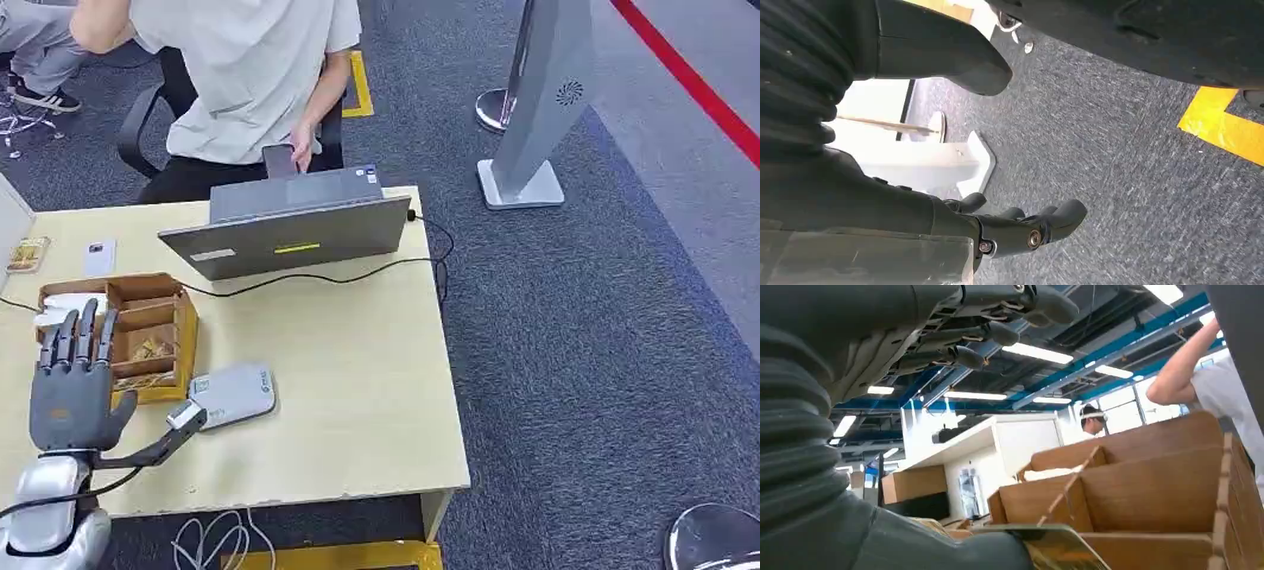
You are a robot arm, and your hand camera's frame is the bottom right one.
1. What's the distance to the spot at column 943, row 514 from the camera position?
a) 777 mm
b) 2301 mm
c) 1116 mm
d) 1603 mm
c) 1116 mm
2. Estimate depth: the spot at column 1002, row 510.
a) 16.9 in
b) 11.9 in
b) 11.9 in
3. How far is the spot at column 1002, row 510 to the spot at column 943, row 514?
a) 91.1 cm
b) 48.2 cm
a) 91.1 cm
